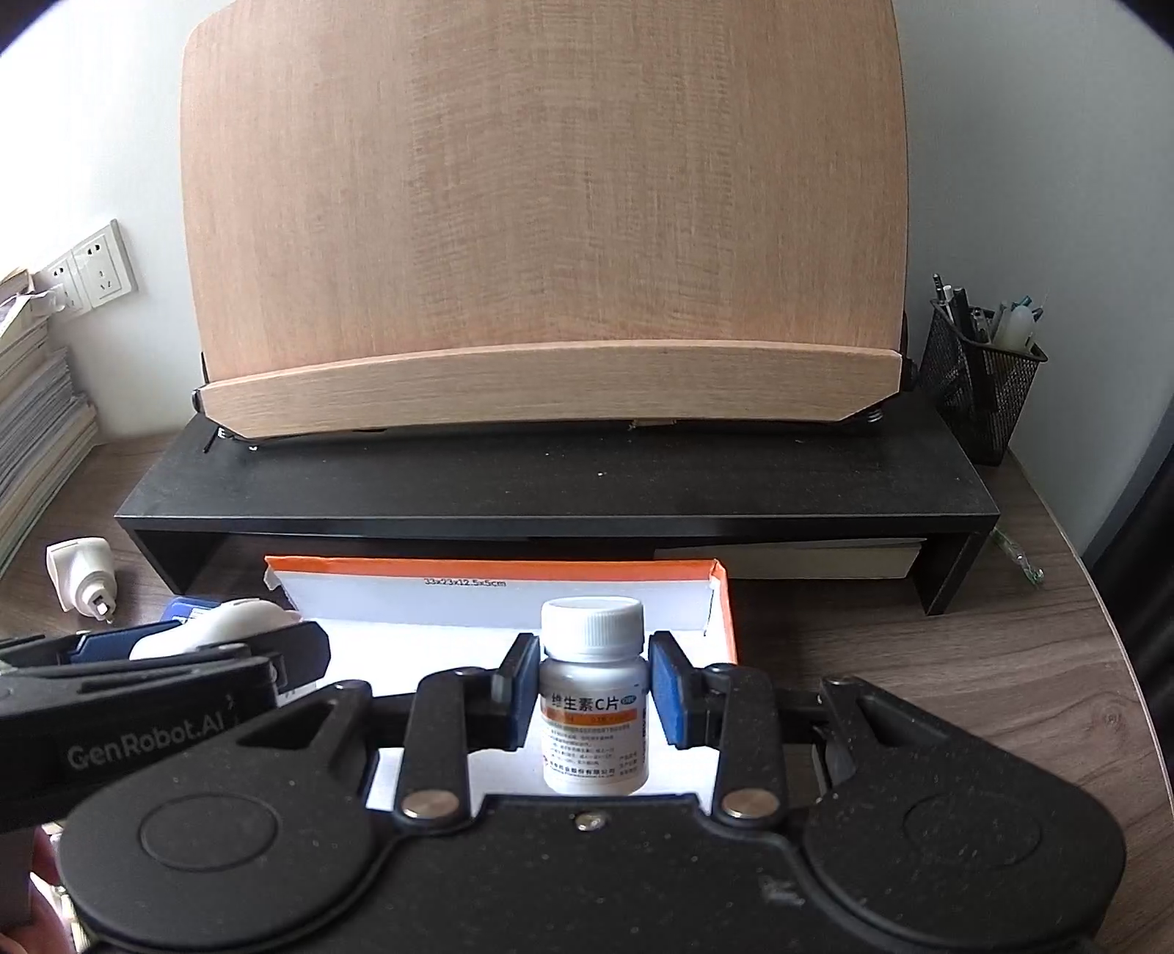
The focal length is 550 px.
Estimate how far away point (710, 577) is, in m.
0.230
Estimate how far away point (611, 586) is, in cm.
23.7
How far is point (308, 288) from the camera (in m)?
0.240
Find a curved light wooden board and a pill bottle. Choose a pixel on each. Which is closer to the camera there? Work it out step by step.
Curved light wooden board: pixel (564, 379), depth ≈ 24.3 cm
Pill bottle: pixel (593, 677), depth ≈ 12.3 cm
Depths: 12.3 < 24.3
Answer: pill bottle
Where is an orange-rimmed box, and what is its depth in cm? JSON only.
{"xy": [401, 621], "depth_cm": 26.8}
